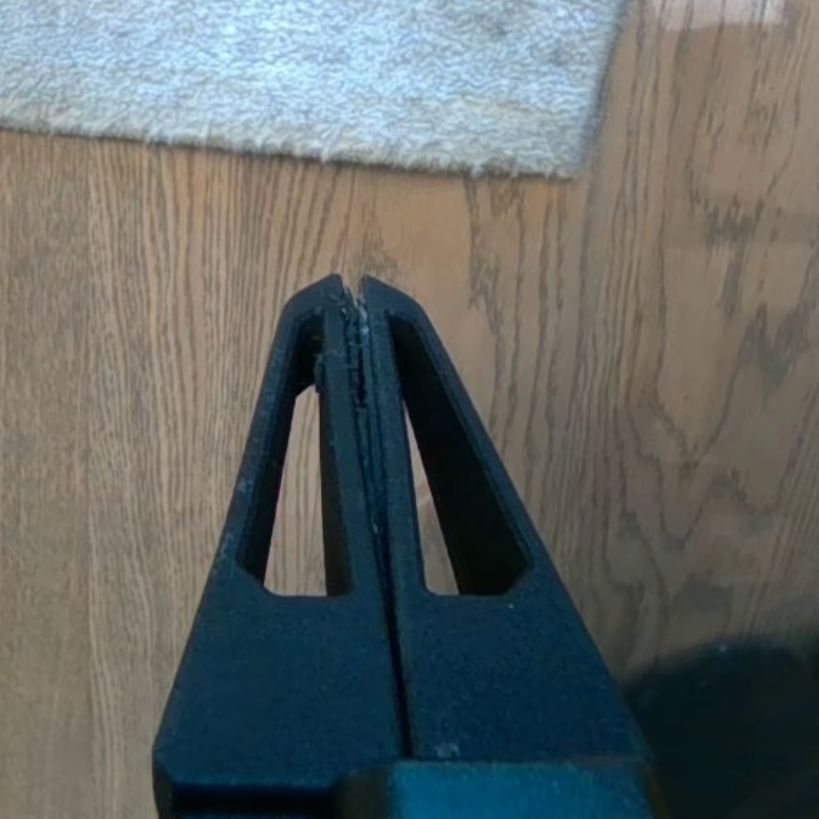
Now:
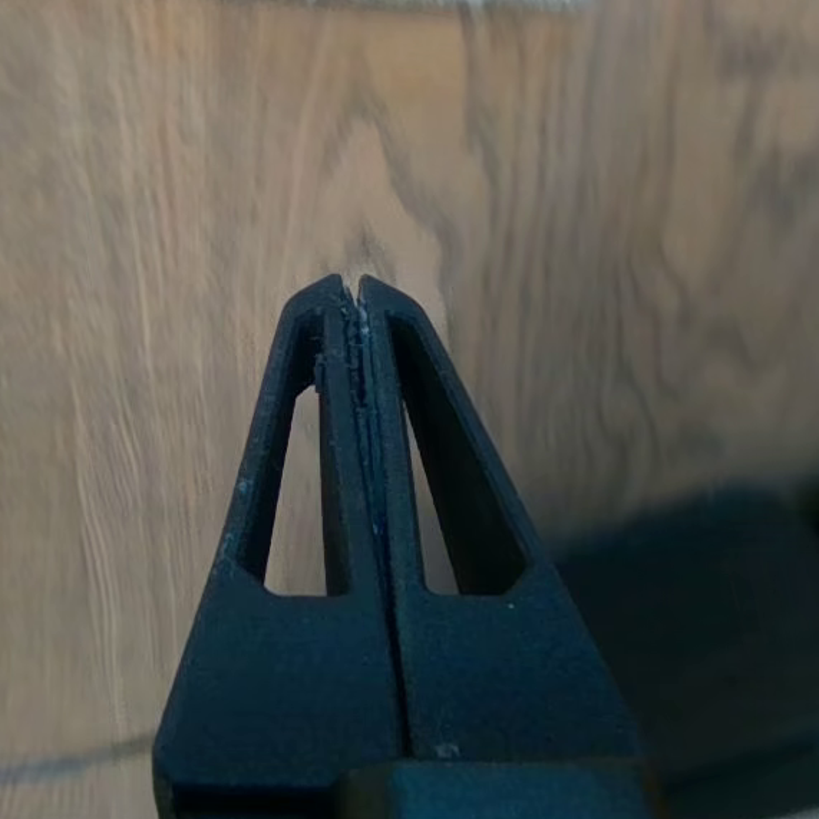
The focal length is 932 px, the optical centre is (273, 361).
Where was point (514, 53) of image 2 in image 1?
[513, 218]
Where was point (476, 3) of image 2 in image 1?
[478, 173]
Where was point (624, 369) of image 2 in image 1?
[629, 518]
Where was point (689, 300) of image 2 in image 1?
[688, 451]
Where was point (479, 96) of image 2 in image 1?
[482, 256]
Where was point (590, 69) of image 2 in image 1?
[584, 233]
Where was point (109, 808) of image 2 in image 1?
out of view
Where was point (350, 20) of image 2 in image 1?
[363, 186]
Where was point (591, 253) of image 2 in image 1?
[592, 403]
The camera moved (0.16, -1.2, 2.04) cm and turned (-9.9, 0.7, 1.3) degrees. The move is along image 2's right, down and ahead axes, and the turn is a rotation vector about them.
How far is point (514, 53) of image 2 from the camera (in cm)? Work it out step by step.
Match in image 1: (513, 218)
Lens distortion: small
Corrected for the turn = (513, 218) rotated by (9.9, -0.7, -1.3) degrees = (506, 42)
Parallax in y = 42 - 53 = -11 px
Pixels from centre = 42 - 361 = -319 px
Depth = (focal length × move down - pixels from centre × move ahead) / parallax = (932 × (-1.2) - (-319) × 2.04) / (-11) = (-1118.4 - (-650.76)) / (-11) = -467.64 / (-11) = 42.5 cm
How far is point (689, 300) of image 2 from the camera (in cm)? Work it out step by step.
Match in image 1: (688, 451)
Lens distortion: small
Corrected for the turn = (688, 451) rotated by (9.9, -0.7, -1.3) degrees = (674, 280)
Parallax in y = 280 - 300 = -20 px
Pixels from centre = 280 - 361 = -81 px
Depth = (focal length × move down - pixels from centre × move ahead) / parallax = (932 × (-1.2) - (-81) × 2.04) / (-20) = (-1118.4 - (-165.24)) / (-20) = -953.16 / (-20) = 47.7 cm
